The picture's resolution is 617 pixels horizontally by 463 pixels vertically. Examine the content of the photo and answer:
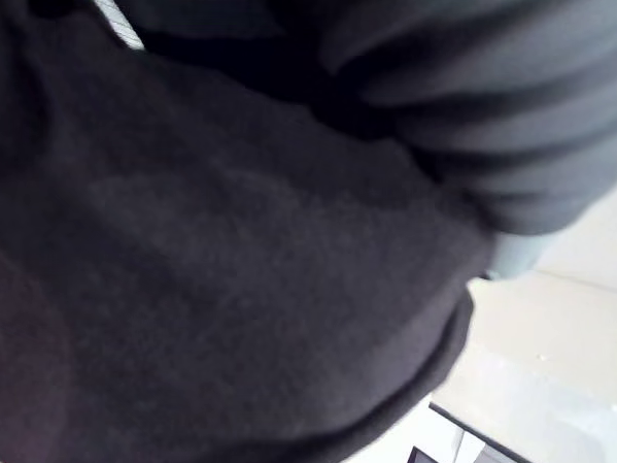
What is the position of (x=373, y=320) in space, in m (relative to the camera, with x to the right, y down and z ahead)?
(0.013, 0.017, 0.059)

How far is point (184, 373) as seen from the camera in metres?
0.060

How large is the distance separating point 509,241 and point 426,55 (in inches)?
1.60

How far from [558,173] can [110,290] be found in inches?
3.14

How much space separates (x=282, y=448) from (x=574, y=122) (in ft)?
0.231

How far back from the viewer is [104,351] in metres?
0.055

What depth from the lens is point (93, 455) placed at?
6.3cm

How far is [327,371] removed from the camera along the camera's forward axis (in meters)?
0.059

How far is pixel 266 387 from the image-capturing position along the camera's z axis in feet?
0.197

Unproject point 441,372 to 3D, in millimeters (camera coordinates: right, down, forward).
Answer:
(35, 37, 80)

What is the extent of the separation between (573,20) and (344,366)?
0.060 m

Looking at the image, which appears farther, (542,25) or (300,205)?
(300,205)

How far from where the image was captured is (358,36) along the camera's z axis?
2.03 inches

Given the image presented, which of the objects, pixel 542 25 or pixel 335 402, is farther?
pixel 335 402

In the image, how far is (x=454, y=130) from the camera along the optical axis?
0.049m

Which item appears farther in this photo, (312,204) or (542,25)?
(312,204)

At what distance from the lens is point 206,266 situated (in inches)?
2.33

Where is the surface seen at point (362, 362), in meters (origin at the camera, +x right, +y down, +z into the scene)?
(0.011, 0.026, 0.060)

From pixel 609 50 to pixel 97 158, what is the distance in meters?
0.080

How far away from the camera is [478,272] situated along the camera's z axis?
2.46 inches

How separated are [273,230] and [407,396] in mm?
48
